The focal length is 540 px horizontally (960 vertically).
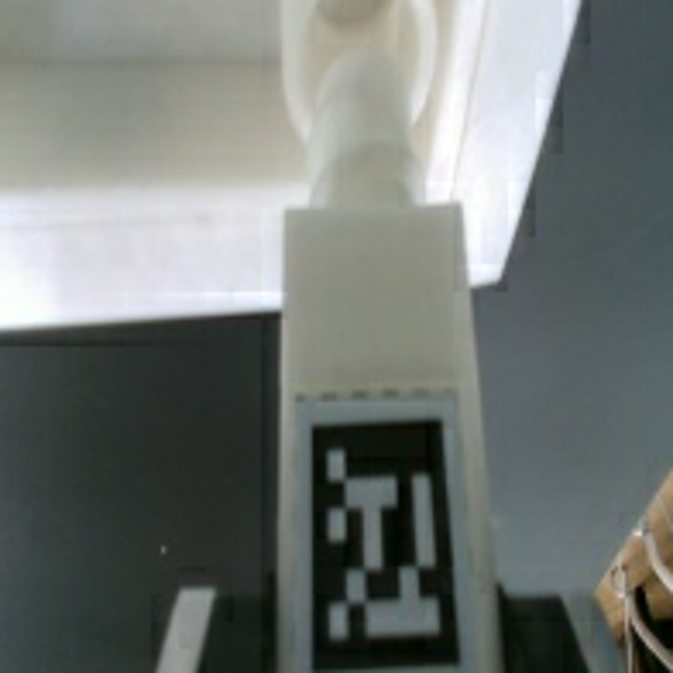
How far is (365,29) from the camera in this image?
12.7 centimetres

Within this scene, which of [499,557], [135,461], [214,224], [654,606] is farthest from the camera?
[654,606]

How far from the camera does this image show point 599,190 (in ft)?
0.610

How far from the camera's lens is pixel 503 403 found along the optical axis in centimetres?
24.2

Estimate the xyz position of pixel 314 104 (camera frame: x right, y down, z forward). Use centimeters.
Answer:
(-0.5, -2.9, 11.9)

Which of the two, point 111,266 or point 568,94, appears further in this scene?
point 568,94

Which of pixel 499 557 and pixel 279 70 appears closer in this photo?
pixel 279 70

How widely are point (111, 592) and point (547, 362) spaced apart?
0.225m

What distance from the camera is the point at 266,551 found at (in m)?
0.284

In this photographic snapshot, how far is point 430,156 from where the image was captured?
13.3 cm

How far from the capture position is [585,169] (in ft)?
0.592

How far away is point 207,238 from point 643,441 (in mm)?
237

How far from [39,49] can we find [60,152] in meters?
0.020

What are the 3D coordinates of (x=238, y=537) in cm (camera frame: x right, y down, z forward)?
(-4.9, 5.7, 27.3)

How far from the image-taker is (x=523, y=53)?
0.121 m

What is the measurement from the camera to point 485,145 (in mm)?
132

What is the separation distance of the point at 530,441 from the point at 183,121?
190mm

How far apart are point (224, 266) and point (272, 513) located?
0.458ft

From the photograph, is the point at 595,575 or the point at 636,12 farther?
the point at 595,575

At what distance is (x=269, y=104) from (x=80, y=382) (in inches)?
4.30

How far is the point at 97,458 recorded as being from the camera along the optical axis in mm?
228

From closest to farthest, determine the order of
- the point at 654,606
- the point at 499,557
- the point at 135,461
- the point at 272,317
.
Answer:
1. the point at 272,317
2. the point at 135,461
3. the point at 499,557
4. the point at 654,606

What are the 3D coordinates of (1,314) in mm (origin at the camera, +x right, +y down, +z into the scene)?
(-84, -3, 138)
